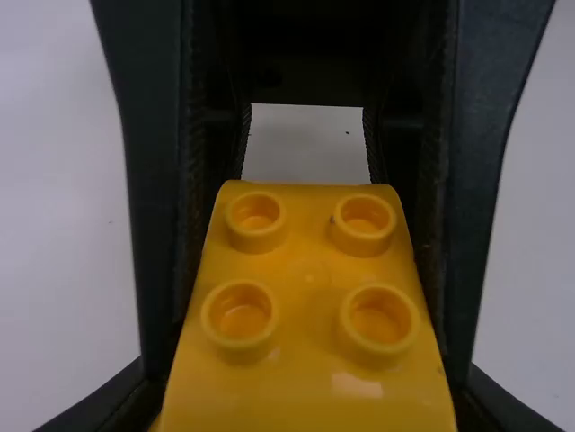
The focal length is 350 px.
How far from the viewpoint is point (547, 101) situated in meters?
0.18

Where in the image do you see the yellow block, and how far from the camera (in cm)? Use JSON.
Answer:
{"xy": [310, 271], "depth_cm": 5.6}

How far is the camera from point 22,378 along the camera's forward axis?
0.10m

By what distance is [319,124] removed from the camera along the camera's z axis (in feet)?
0.55

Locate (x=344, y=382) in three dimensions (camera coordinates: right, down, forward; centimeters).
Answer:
(0.7, 2.2, 4.8)

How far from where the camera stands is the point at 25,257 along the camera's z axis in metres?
0.12

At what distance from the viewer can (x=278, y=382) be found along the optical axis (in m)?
0.05

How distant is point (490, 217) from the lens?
0.182 feet

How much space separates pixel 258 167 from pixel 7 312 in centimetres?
9.8

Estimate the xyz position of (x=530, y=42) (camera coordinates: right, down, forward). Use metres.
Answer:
(0.034, -0.026, 0.051)

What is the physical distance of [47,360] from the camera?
0.326 feet

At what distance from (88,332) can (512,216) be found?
0.15 meters

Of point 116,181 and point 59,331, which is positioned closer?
point 59,331

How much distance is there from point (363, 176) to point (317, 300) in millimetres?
101

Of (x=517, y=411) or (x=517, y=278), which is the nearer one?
(x=517, y=411)

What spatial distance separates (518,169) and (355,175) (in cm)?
7.1

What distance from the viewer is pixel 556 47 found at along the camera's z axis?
0.21 meters

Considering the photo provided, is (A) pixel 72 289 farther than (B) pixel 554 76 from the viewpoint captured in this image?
No
